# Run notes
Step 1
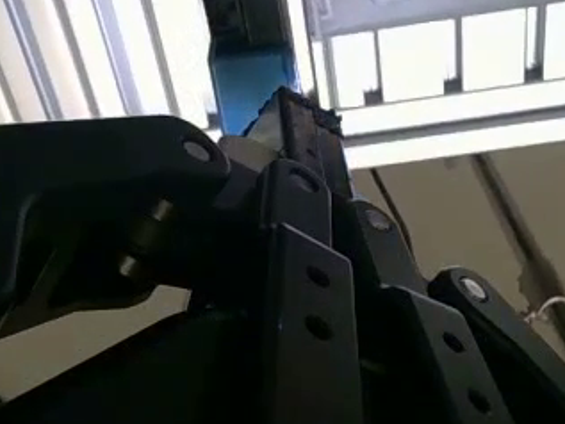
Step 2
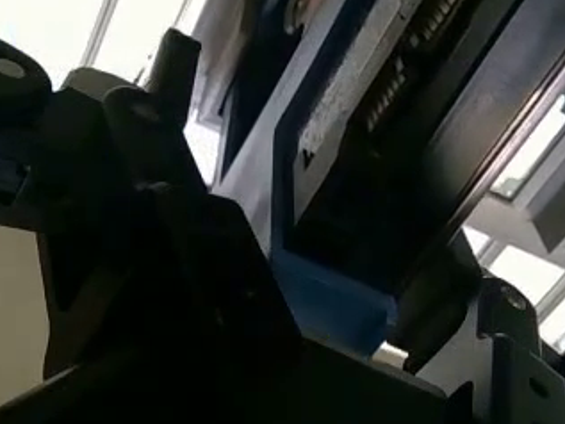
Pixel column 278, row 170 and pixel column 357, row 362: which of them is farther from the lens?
pixel column 278, row 170
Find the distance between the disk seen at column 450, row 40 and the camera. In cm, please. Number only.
8.6
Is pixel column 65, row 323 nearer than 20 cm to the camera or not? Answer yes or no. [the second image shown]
Yes
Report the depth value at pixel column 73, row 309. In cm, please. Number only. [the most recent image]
10.0
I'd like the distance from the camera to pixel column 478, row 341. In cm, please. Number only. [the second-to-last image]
10.9
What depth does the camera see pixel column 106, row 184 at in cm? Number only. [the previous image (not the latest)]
9.5
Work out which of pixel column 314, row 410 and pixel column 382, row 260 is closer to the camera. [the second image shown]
pixel column 314, row 410
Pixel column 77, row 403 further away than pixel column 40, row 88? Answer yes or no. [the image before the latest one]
No
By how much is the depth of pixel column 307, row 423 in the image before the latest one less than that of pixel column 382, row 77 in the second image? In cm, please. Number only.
2.0
